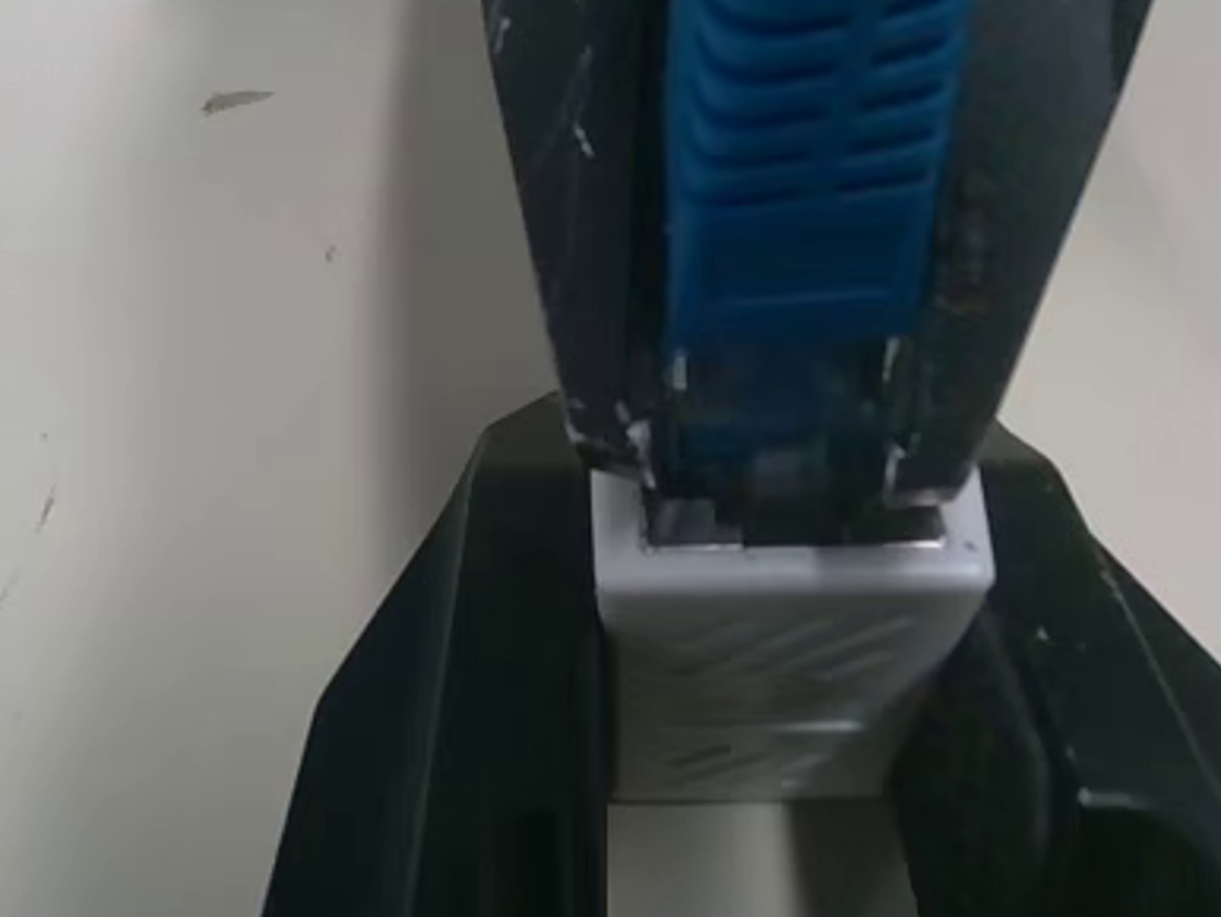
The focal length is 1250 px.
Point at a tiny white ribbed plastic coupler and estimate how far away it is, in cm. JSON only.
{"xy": [782, 640], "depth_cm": 6.8}
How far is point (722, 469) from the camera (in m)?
0.063
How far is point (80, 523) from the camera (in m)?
0.104
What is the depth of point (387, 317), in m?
0.119
